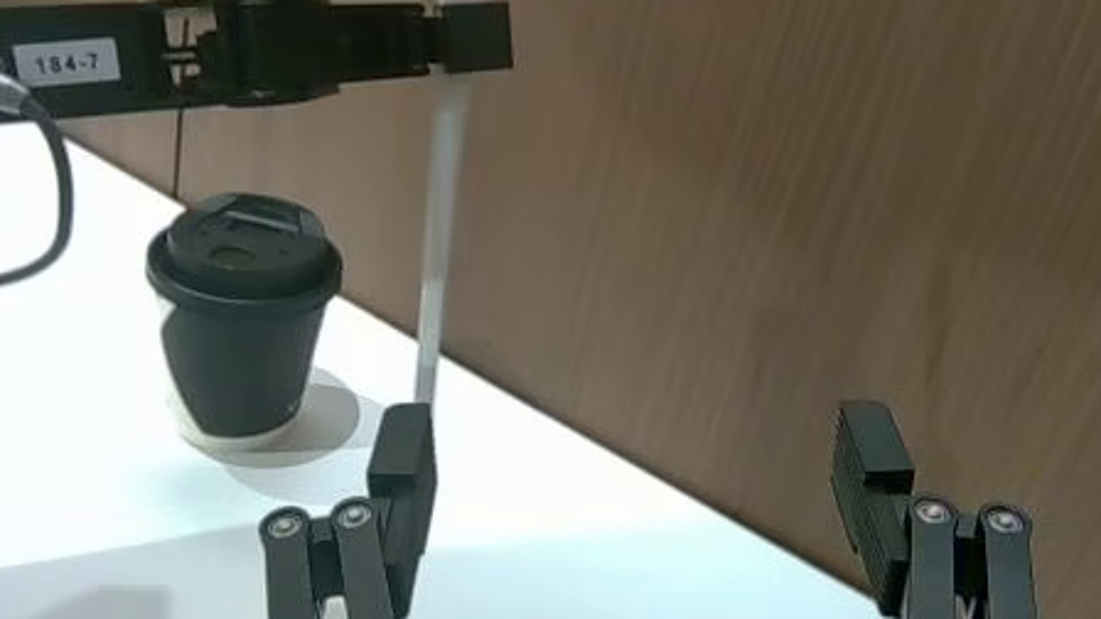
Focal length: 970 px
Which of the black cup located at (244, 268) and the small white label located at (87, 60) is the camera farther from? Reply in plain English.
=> The black cup, it's more distant.
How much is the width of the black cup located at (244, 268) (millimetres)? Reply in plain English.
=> About 75 mm across.
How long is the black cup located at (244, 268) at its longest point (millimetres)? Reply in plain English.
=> I'd put the black cup located at (244, 268) at 119 mm.
